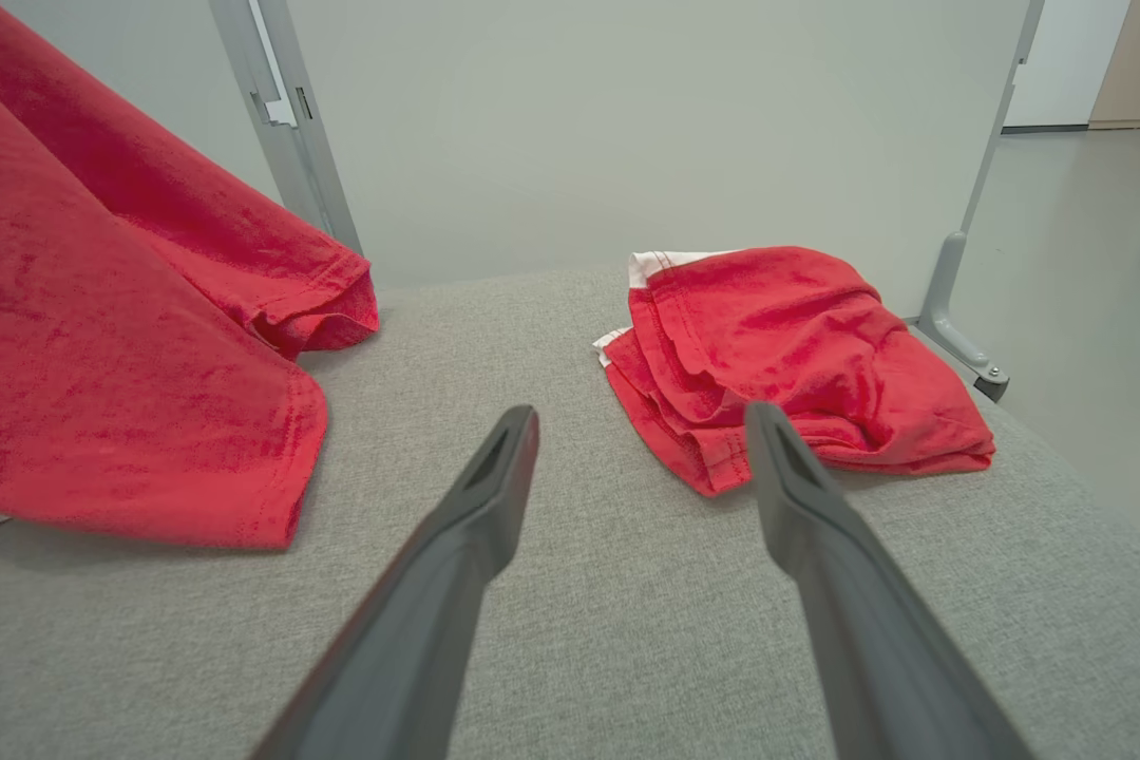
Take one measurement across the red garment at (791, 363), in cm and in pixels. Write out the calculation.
Actual span ~ 18.1 cm
Opposite edges: (610, 381), (929, 351)
Span in pixels = sqrt((929 - 610)**2 + (381 - 351)**2) = 320 px
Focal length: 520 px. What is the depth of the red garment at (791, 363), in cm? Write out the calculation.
Distance from the camera = focal length * actual span / span in pixels = 520 * 18.1 / 320 = 29.4 cm
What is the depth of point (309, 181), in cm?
64.9
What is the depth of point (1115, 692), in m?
0.177
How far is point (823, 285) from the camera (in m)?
0.300
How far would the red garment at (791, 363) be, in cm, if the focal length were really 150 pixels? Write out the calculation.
Distance from the camera = focal length * actual span / span in pixels = 150 * 18.1 / 320 = 8.5 cm
